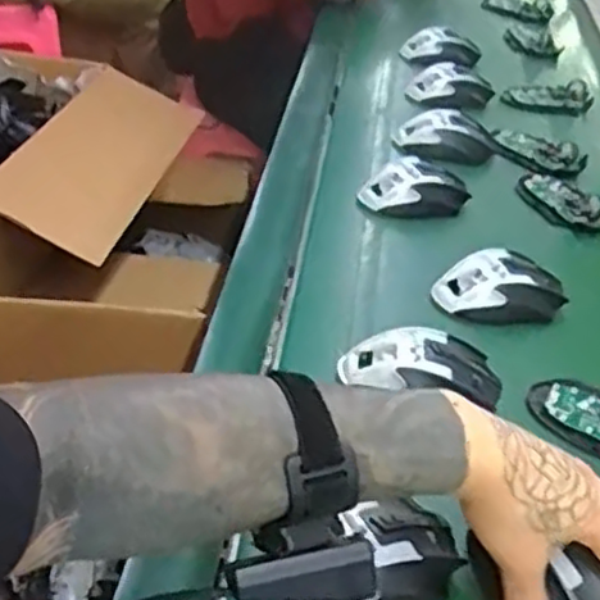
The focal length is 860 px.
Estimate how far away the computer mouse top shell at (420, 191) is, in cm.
88.4
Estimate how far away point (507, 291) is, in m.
0.73
